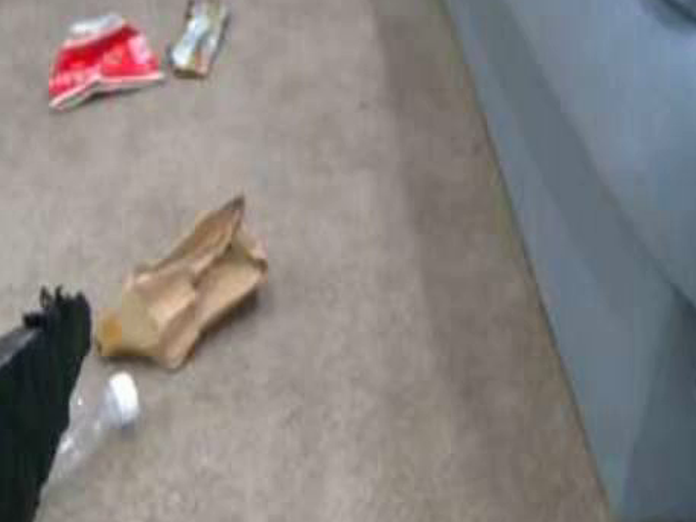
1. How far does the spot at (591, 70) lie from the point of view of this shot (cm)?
~53.6 centimeters
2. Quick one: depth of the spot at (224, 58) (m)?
~1.194 meters
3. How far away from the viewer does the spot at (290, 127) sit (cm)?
~104.3 centimeters
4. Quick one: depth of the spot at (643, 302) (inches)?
~20.8 inches
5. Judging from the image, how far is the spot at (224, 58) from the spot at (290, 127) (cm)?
~21.6 centimeters
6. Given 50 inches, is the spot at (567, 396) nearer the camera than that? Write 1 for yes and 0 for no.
1
